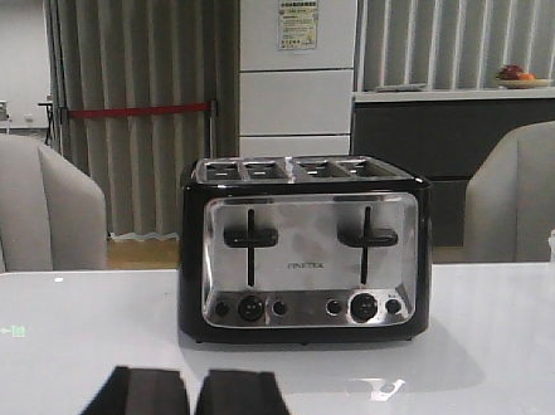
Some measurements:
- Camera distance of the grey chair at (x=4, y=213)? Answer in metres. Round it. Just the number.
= 1.62
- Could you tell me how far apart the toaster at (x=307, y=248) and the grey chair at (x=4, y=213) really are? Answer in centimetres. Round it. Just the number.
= 118
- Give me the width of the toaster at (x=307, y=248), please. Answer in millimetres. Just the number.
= 251
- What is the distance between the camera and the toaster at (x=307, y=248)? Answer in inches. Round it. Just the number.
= 24
